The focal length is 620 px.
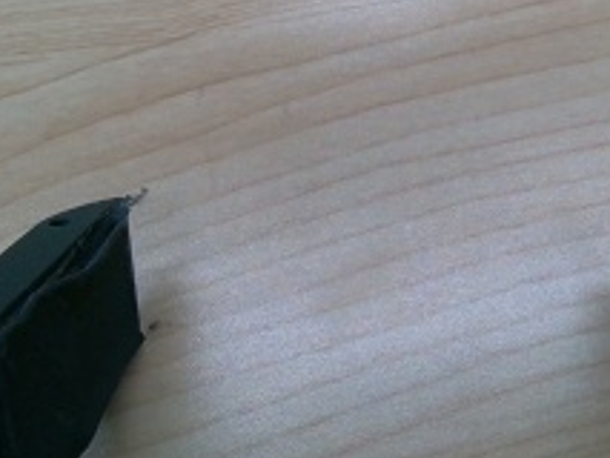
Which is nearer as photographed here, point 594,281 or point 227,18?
point 594,281

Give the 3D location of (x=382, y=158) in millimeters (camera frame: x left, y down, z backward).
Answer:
(-15, -13, -117)

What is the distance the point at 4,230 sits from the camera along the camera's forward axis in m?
0.115

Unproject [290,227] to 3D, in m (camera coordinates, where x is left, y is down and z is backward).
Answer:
(0.002, 0.000, -0.112)

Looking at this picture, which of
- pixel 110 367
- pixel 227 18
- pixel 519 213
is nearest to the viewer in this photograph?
pixel 110 367

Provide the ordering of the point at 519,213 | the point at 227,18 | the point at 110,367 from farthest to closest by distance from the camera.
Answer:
the point at 227,18
the point at 519,213
the point at 110,367

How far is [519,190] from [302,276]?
0.043 m

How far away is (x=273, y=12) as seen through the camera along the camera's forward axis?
0.438 feet

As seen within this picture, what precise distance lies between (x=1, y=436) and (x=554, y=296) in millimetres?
83

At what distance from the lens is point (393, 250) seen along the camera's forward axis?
0.357 feet

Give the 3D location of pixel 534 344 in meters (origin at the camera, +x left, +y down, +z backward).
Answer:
(-0.038, 0.019, -0.100)

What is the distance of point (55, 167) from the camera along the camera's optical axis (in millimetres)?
120

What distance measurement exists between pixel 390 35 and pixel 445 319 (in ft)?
0.202

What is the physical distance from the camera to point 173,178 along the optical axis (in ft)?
0.386

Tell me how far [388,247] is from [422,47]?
0.046 metres

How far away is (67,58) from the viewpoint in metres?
0.131

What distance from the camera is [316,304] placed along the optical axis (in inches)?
4.16

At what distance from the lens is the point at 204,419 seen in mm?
99

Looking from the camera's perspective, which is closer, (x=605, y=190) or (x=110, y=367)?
(x=110, y=367)

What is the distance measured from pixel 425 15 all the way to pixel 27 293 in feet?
0.323

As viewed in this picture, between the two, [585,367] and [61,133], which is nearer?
[585,367]

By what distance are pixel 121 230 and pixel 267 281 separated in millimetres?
30

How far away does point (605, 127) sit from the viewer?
0.383ft
